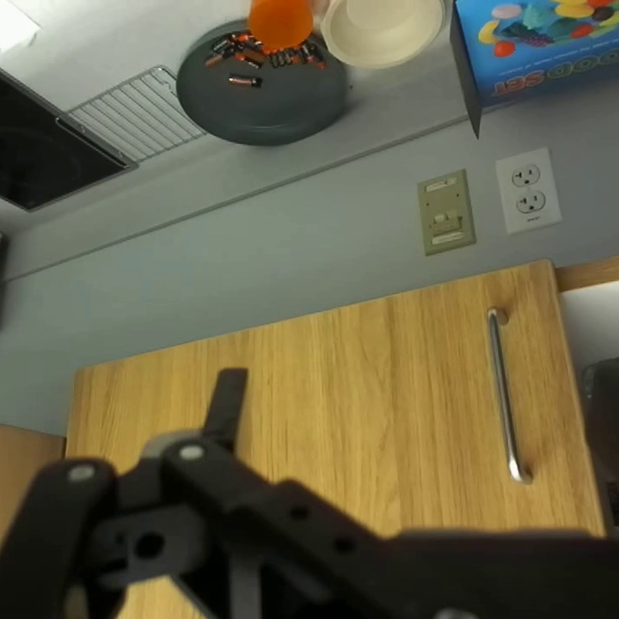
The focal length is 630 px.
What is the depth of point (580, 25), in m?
0.65
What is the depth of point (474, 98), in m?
0.74
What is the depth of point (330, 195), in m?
1.00
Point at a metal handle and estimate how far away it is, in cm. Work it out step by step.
Position in the image: (499, 319)
Edge pixels: (495, 308), (521, 482)
Size in the image = sqrt((521 - 495)**2 + (482 - 308)**2) = 176 px
Physical size ~ 10.5 cm
Depth = focal length * physical size / size in the image = 630 * 10.5 / 176 = 37.6 cm
